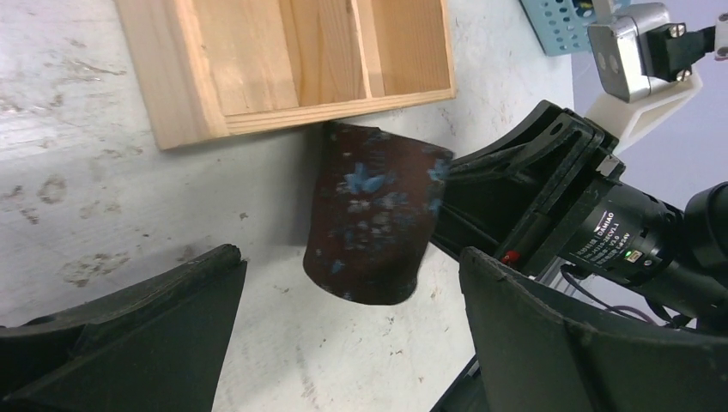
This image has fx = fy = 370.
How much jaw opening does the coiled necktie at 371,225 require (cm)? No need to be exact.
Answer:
6 cm.
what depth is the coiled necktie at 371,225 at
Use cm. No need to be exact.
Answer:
15 cm.
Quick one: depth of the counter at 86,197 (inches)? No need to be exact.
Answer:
6 in.
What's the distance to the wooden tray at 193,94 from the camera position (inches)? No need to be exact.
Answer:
5 in.
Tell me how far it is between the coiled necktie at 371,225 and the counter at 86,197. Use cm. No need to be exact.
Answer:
11 cm.
